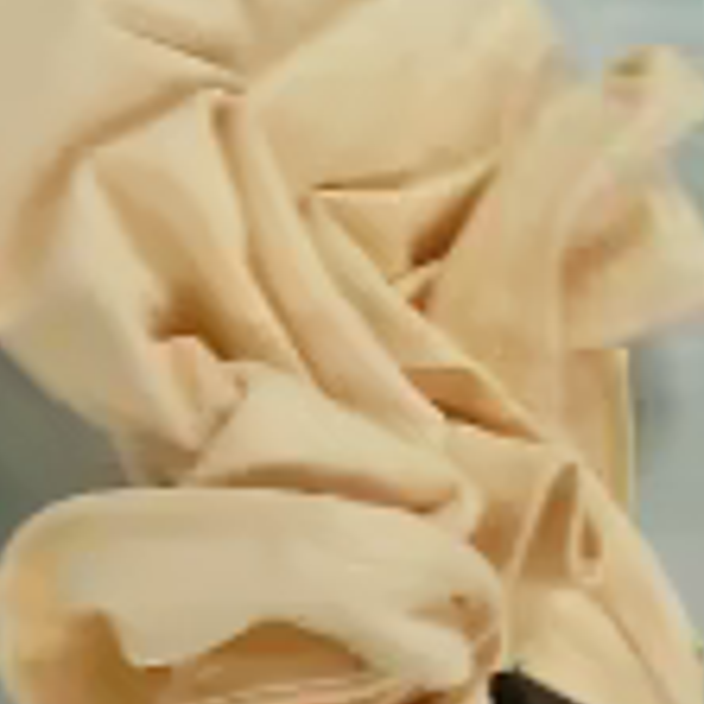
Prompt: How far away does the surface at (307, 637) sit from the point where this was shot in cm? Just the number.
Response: 28.9

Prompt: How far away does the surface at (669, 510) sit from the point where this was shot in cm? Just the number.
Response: 40.0

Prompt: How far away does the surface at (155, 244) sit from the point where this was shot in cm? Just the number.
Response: 33.1

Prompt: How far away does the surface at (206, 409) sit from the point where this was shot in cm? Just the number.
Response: 31.6

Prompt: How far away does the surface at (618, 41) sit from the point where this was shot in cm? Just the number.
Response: 44.0

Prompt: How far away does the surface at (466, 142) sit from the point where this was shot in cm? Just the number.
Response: 38.3

